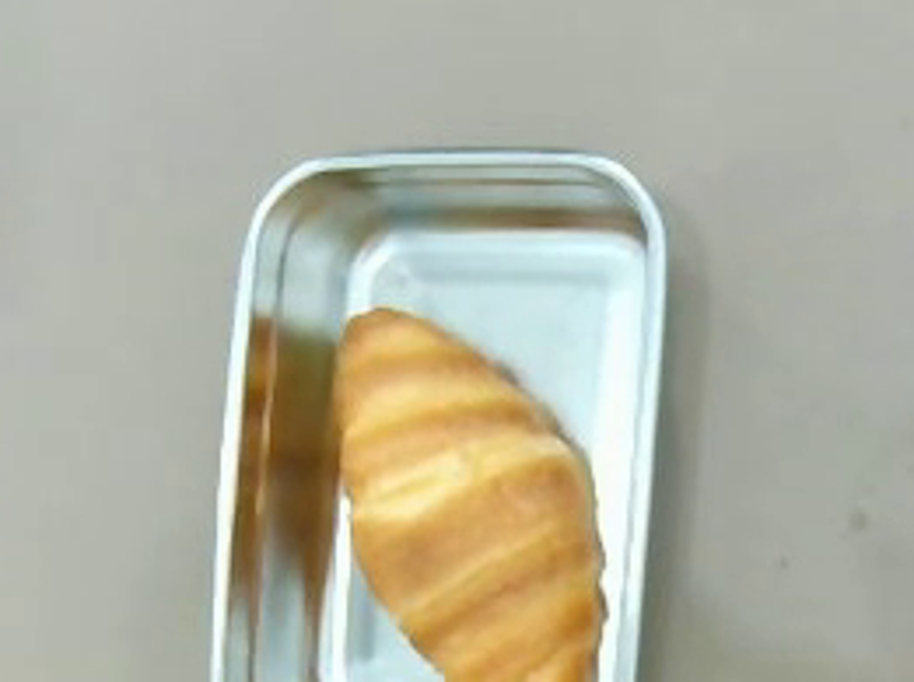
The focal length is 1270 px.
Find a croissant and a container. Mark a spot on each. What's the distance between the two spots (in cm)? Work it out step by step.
Croissant: pixel (467, 487), depth ~ 34.9 cm
Container: pixel (530, 257), depth ~ 39.3 cm
Difference in the image plane ~ 7.5 cm
Depth difference = 39.3 - 34.9 = 4.4 cm
Distance = sqrt(difference in the image plane**2 + depth difference**2) = sqrt(7.5**2 + 4.4**2) = 8.7 cm
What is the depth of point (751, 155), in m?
0.375
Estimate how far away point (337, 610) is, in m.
0.405
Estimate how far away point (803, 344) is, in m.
0.370
